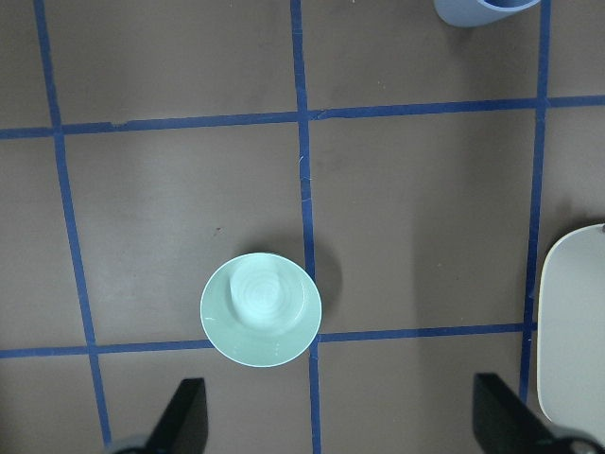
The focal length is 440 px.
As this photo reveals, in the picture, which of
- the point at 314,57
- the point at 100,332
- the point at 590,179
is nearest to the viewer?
the point at 314,57

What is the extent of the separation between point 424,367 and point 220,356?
0.751 ft

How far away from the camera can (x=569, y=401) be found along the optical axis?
1.629 feet

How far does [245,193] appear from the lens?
0.450m

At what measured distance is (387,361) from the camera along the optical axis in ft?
1.614

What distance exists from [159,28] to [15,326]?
353mm

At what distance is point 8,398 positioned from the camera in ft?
1.639

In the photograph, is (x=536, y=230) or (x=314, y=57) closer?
(x=314, y=57)

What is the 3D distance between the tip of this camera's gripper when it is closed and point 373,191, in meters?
0.311

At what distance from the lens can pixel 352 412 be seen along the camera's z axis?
0.506 meters

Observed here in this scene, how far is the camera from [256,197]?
45.1cm

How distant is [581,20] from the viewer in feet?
1.367

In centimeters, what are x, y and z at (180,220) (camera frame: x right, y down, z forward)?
(-12.9, -0.6, 45.6)

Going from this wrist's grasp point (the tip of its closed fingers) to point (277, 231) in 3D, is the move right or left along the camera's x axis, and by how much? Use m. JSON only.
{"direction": "left", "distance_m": 0.040}

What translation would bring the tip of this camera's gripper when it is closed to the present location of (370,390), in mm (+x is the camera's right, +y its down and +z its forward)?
(63, 128, 339)

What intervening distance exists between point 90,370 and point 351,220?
336 mm

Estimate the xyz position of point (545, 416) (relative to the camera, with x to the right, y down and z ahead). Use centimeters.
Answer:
(27.8, 21.9, 50.4)

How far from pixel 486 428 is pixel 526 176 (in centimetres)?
37.5

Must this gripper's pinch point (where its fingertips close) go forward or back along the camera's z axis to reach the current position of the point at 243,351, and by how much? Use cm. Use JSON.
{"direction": "forward", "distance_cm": 29.2}

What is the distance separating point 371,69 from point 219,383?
14.69 inches

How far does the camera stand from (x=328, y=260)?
466mm

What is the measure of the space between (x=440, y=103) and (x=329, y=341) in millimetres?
276

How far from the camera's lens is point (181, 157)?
442 mm

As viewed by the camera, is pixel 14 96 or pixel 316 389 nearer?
pixel 14 96

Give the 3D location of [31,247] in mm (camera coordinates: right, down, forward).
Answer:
(-287, 21, 461)

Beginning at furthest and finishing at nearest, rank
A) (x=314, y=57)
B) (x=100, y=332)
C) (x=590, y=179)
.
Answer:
(x=100, y=332) > (x=590, y=179) > (x=314, y=57)

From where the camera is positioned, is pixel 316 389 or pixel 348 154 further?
pixel 316 389
